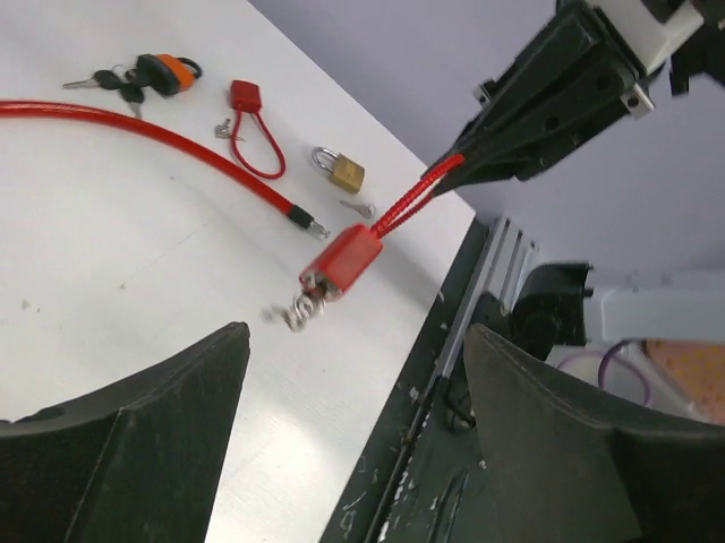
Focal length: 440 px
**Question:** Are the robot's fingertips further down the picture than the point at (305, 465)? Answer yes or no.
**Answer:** No

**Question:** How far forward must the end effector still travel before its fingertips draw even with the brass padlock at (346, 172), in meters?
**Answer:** 0.371 m

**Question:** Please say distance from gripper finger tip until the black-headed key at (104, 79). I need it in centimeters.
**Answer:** 43.1 cm

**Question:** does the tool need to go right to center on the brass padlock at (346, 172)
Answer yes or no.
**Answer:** No

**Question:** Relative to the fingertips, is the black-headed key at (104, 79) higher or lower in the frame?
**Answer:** Higher

